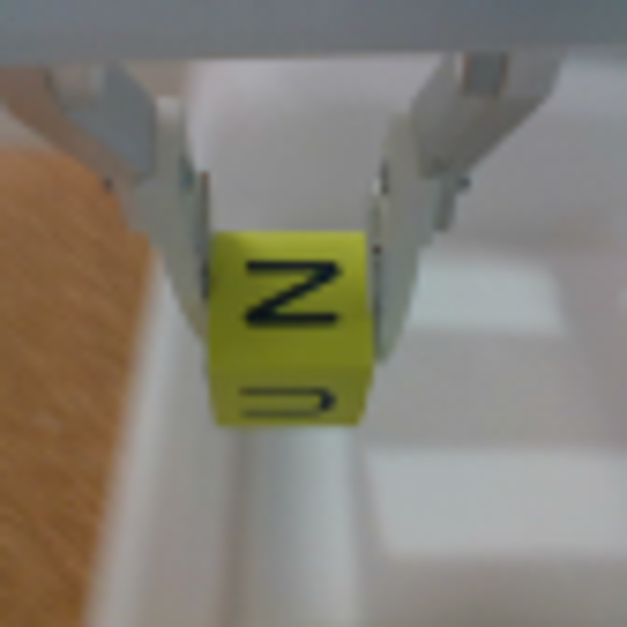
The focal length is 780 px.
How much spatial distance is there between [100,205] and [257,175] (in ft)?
0.406

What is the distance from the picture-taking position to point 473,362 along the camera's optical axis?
0.387m

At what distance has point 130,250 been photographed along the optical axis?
0.439 metres

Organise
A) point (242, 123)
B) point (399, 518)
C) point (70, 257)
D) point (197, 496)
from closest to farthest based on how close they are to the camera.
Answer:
point (197, 496), point (399, 518), point (242, 123), point (70, 257)

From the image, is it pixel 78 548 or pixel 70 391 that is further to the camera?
pixel 70 391

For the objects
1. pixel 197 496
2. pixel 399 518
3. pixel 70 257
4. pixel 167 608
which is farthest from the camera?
pixel 70 257

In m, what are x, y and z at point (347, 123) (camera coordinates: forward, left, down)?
(0.377, -0.012, -0.092)

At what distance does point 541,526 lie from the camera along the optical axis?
1.065ft

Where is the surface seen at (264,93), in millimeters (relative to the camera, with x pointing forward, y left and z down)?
(368, 26, -104)

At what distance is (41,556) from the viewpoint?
0.310 meters

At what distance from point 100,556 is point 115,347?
0.366 ft

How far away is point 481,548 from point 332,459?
0.072 meters

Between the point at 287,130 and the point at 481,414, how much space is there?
0.163m

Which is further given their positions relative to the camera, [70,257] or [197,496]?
[70,257]

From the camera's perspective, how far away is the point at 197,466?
0.912 ft

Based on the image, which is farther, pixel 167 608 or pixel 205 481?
pixel 205 481

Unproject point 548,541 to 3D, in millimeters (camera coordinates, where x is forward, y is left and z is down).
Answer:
(320, -92, 92)

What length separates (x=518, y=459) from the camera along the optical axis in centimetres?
34.8

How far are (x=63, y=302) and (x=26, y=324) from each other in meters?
0.022

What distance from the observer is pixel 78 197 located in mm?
468

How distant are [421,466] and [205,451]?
101 millimetres

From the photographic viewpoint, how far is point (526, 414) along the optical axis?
0.366 meters

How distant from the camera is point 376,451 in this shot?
347 millimetres
